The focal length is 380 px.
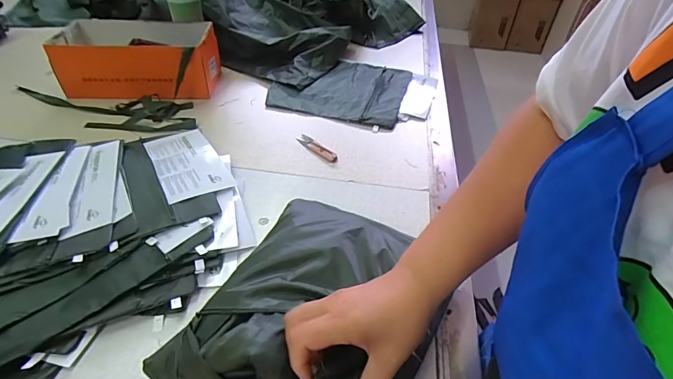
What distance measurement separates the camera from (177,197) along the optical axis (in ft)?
1.83

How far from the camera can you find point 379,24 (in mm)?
1256

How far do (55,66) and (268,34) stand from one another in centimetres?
49.2

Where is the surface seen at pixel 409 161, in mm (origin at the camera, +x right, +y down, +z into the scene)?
(133, -50, 699)

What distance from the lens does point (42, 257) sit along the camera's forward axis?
0.47 m

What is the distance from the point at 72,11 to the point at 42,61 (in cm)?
38.8

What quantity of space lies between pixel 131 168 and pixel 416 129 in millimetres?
538

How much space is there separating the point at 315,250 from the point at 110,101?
0.60 m

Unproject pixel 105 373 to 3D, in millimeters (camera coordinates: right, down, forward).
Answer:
(-241, 191, 400)

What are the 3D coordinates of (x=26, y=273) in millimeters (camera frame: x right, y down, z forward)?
(-370, 100, 457)

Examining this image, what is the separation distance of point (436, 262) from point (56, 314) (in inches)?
16.21

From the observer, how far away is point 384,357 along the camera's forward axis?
0.30 metres

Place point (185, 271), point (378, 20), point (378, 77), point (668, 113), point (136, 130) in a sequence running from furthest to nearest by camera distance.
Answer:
point (378, 20) > point (378, 77) > point (136, 130) > point (185, 271) > point (668, 113)

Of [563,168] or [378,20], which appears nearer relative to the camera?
[563,168]

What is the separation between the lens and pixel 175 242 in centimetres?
49.9

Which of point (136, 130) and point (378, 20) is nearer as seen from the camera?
point (136, 130)

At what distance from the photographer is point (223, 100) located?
831 mm

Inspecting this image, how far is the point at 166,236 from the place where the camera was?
502 mm

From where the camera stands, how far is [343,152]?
0.71 metres

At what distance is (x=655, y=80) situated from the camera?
0.531 feet

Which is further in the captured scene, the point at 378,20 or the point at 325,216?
the point at 378,20

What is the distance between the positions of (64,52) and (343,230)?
65.5 centimetres

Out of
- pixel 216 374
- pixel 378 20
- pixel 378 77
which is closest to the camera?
pixel 216 374
